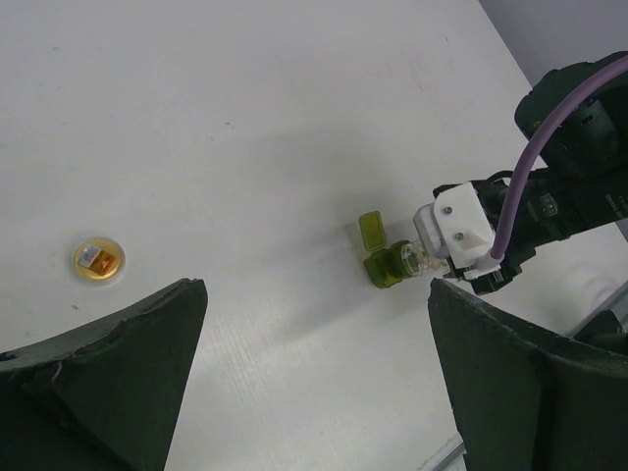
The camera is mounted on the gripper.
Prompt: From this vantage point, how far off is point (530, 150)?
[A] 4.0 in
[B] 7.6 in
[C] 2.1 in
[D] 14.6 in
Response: B

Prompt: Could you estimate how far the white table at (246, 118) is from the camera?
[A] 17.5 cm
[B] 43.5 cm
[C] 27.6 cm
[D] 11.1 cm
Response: B

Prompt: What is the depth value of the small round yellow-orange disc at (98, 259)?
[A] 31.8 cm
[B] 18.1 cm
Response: A

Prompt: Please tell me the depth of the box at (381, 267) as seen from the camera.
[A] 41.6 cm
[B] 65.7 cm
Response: A

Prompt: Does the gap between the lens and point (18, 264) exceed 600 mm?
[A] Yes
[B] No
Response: B

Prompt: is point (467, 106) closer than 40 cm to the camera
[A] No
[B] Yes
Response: A

